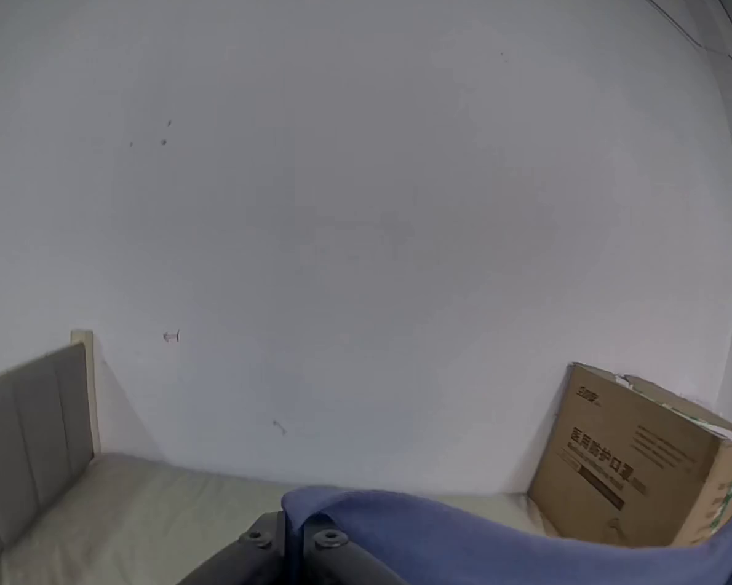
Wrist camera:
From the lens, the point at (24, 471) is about 17 inches away.
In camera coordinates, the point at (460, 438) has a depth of 40 inches.
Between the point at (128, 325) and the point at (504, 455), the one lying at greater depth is the point at (504, 455).
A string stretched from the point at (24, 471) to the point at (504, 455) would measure 55 inches.
